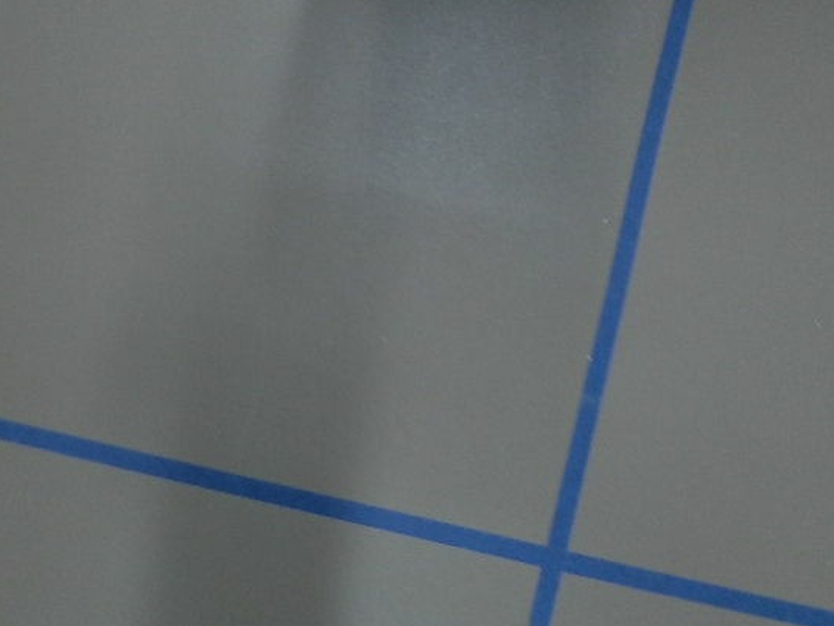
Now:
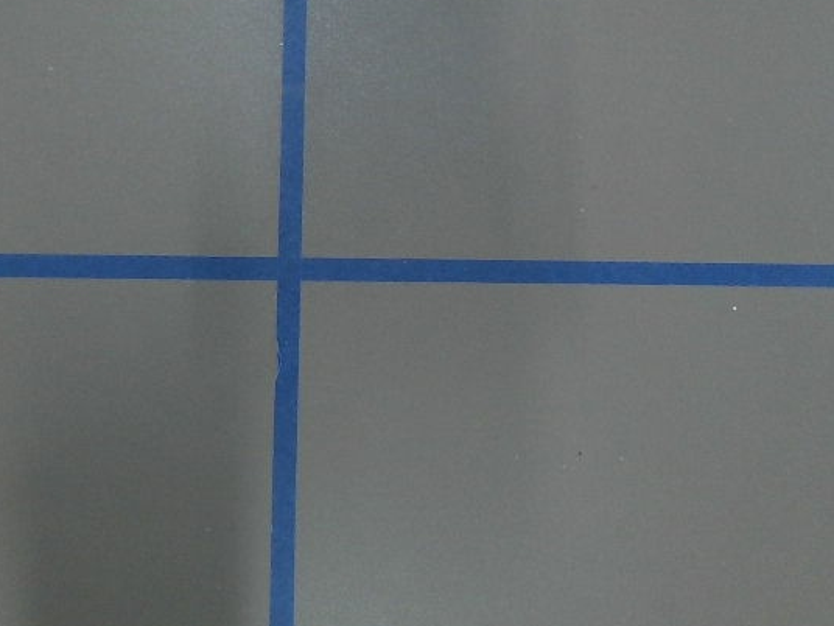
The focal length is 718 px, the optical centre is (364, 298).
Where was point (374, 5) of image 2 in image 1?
[677, 335]
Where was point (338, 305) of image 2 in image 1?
[591, 603]
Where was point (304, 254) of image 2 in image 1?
[570, 549]
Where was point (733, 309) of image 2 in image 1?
out of view
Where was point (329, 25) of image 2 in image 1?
[633, 346]
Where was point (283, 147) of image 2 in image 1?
[571, 448]
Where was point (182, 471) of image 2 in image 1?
out of view
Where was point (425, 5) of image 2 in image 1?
[724, 345]
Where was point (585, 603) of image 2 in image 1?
out of view
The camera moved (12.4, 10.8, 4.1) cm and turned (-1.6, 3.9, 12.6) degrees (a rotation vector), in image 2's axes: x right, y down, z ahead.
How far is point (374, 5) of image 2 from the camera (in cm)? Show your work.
Match in image 1: (677, 335)
Lens distortion: small
Corrected for the turn = (677, 335) rotated by (1.6, -3.9, -12.6) degrees = (619, 252)
Disparity in y = 252 - 5 = 247 px
Pixels from centre = 252 - 298 = -46 px
Depth = (focal length * move down - pixels from centre * move ahead) / disparity = (718 * 10.8 - (-46) * 4.1) / 247 = (7754.4 - (-188.6)) / 247 = 7943 / 247 = 32.2 cm
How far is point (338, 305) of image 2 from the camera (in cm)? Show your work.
Match in image 1: (591, 603)
Lens distortion: small
Corrected for the turn = (591, 603) rotated by (1.6, -3.9, -12.6) degrees = (593, 524)
Disparity in x = 593 - 338 = 255 px
Pixels from centre = 593 - 364 = 229 px
Depth = (focal length * move right - pixels from centre * move ahead) / disparity = (718 * 12.4 - 229 * 4.1) / 255 = (8903.2 - 938.9) / 255 = 7964.3 / 255 = 31.2 cm
